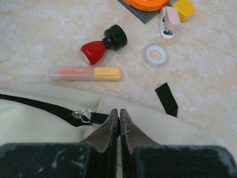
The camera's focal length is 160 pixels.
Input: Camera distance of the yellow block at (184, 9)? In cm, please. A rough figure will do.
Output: 33 cm
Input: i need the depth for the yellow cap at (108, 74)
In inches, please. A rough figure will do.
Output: 10 in
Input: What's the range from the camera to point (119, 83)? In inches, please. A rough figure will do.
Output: 11 in
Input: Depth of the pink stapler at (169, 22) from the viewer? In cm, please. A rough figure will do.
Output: 29 cm
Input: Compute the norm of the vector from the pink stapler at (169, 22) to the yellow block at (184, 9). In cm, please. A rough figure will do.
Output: 8 cm
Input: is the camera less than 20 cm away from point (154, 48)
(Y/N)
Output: N
